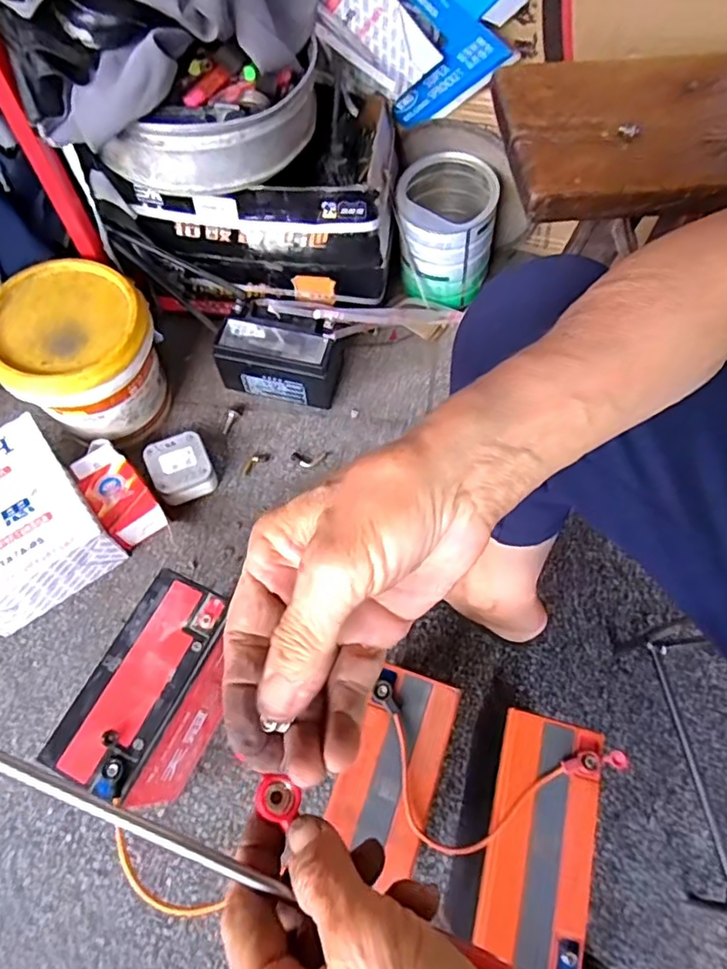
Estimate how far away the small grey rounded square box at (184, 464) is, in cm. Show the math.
Opposite edges: (169, 436), (193, 501)
Real span ≈ 8.5 cm
Span in pixels = √((193 − 169)² + (501 − 436)²) = 69 px
Focal length ≈ 600 px
Distance = focal length × real span ÷ span in pixels = 600 × 8.5 ÷ 69 = 73.9 cm
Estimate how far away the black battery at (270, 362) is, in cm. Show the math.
Opposite edges: (213, 348), (341, 376)
Real span ≈ 17.2 cm
Span in pixels = √((341 − 213)² + (376 − 348)²) = 131 px
Distance = focal length × real span ÷ span in pixels = 600 × 17.2 ÷ 131 = 78.8 cm
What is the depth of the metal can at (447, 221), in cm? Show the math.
Opposite edges: (454, 151), (430, 304)
Real span ≈ 21.1 cm
Span in pixels = √((454 − 430)² + (304 − 151)²) = 155 px
Distance = focal length × real span ÷ span in pixels = 600 × 21.1 ÷ 155 = 81.7 cm
